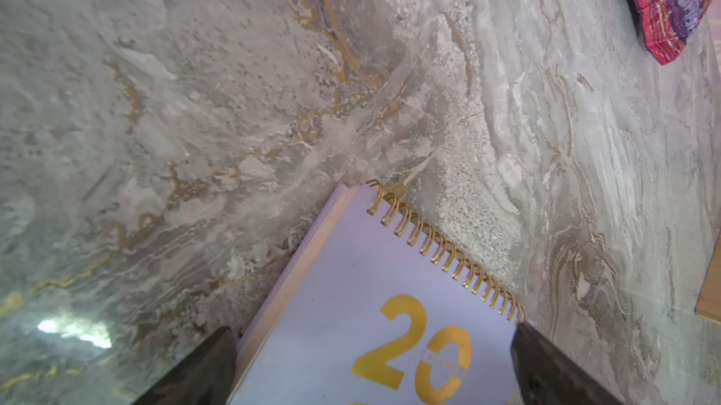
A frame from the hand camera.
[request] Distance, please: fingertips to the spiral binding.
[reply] around 5.7 centimetres
